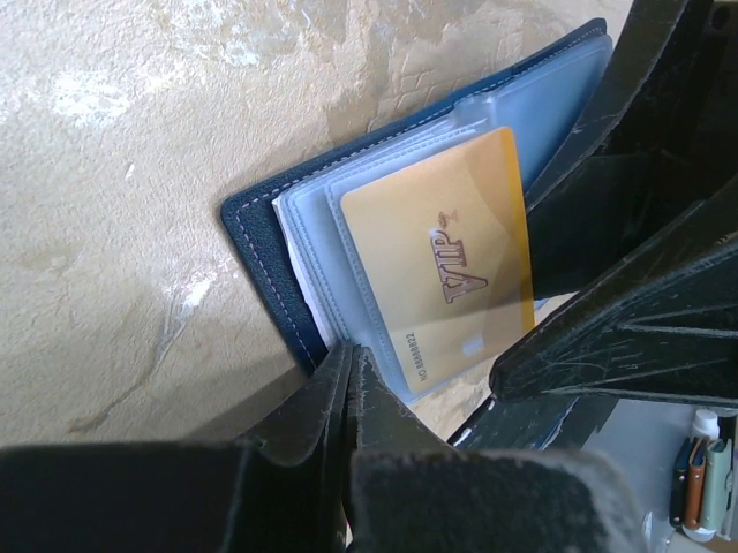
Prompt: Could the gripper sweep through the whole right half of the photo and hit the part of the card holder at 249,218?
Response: no

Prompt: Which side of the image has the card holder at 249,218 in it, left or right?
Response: left

